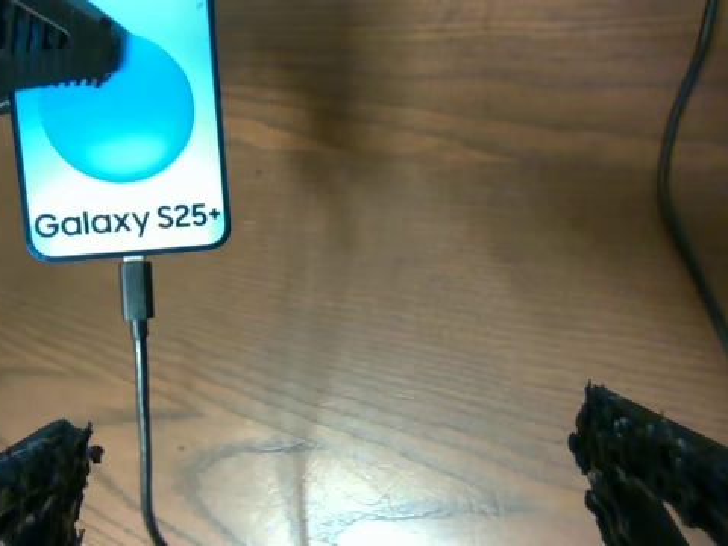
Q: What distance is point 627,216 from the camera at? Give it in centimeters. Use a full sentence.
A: The z-distance from the camera to point 627,216 is 27.0 centimeters.
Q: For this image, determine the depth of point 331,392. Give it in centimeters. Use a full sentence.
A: The depth of point 331,392 is 29.1 centimeters.
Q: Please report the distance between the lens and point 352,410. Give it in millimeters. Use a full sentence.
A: Measured from the camera, point 352,410 is 286 millimeters away.
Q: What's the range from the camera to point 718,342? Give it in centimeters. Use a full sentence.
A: In camera coordinates, point 718,342 has a depth of 25.1 centimeters.
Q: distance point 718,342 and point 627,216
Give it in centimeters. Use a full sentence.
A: Going straight from point 718,342 to point 627,216 covers 7.2 centimeters.
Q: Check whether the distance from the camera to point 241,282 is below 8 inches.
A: no
